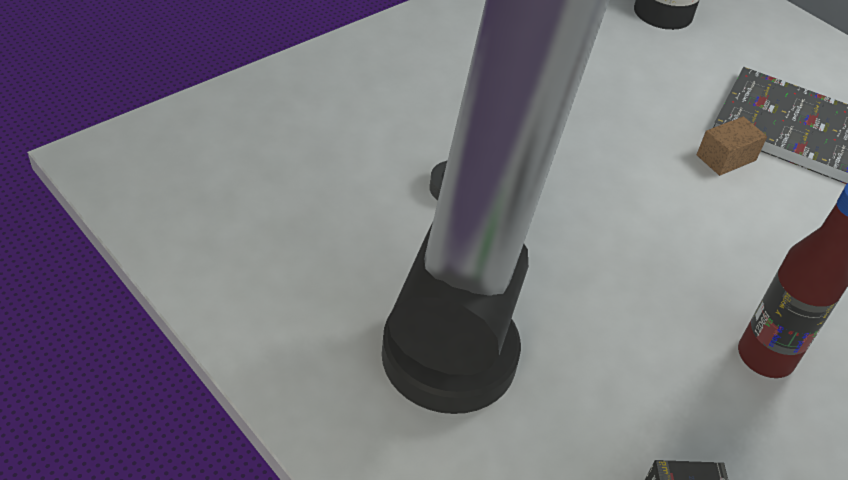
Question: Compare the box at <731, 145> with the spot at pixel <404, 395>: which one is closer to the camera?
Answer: The spot at pixel <404, 395>

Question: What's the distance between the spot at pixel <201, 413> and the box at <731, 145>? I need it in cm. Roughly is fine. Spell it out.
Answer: One hundred four centimetres

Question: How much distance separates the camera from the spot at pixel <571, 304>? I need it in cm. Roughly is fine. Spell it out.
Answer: Ninety-nine centimetres

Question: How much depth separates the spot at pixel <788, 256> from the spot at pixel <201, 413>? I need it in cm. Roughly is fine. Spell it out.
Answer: Eighty-two centimetres

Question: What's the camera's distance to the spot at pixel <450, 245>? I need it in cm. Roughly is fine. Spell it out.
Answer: Seventy-seven centimetres

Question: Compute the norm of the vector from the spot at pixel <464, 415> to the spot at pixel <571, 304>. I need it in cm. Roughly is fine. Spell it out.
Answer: Eighteen centimetres

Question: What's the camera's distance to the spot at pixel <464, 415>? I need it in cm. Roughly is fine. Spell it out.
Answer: Eighty-nine centimetres

